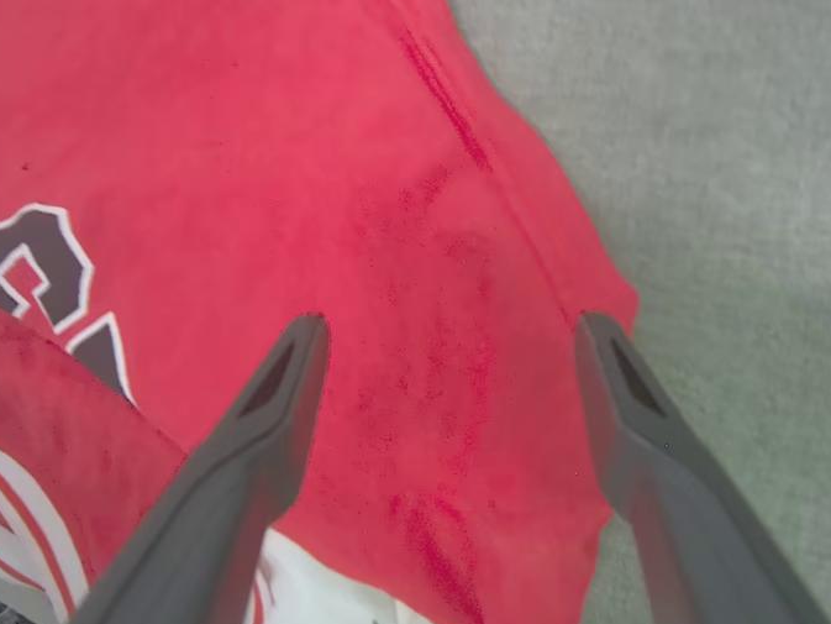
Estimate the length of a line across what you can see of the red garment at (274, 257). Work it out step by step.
Actual size ~ 15.5 cm
Edges: (152, 423), (450, 18)
Size in the image = sqrt((450 - 152)**2 + (423 - 18)**2) = 503 px
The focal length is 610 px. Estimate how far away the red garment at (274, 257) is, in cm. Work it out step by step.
Distance = focal length * actual size / size in the image = 610 * 15.5 / 503 = 18.8 cm
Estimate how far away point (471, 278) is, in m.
0.163
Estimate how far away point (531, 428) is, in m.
0.152
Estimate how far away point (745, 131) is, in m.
0.159
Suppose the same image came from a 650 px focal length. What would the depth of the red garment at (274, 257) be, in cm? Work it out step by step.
Distance = focal length * actual size / size in the image = 650 * 15.5 / 503 = 20.0 cm
